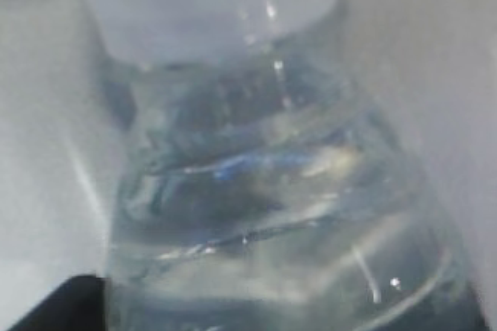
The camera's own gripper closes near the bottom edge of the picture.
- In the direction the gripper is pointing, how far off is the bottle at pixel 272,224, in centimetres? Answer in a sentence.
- For the fingertips to be even with the bottle at pixel 272,224, the arm must advance 1.4 cm.
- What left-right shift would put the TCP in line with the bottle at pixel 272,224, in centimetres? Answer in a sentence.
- The left-right offset of the bottle at pixel 272,224 with respect to the end effector is 0.6 cm to the left.
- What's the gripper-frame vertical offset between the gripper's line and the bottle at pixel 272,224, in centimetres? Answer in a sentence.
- The gripper's vertical error to the bottle at pixel 272,224, expressed in its own frame, is 1.1 cm up.
